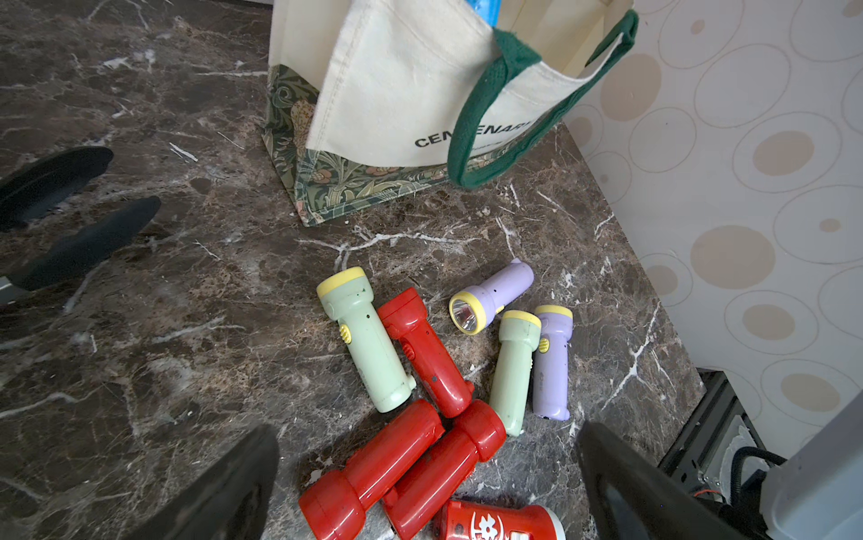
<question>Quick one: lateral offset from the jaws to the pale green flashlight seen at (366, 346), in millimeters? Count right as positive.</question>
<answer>-53</answer>
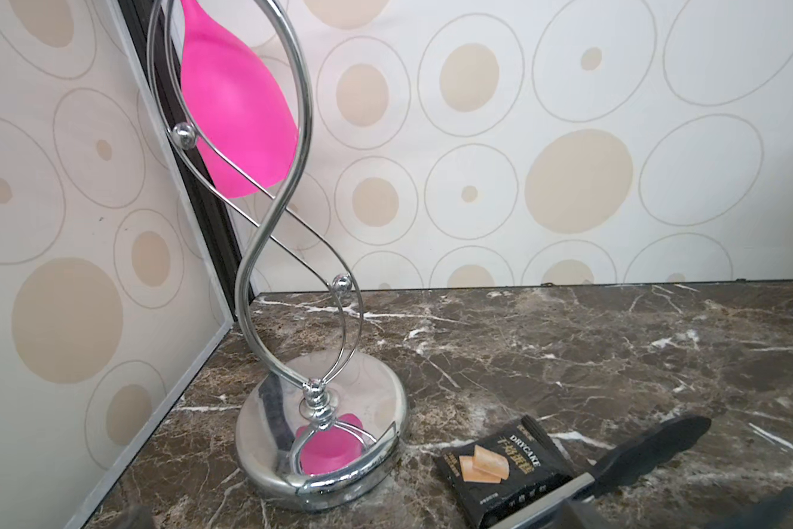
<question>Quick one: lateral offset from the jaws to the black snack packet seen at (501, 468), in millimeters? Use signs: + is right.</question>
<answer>96</answer>
